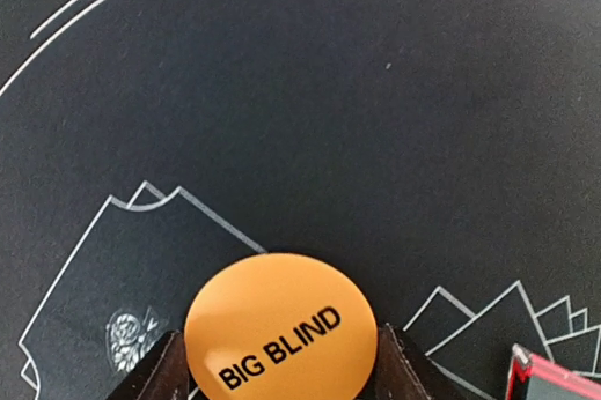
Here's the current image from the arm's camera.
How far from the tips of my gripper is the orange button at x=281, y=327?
0.8 centimeters
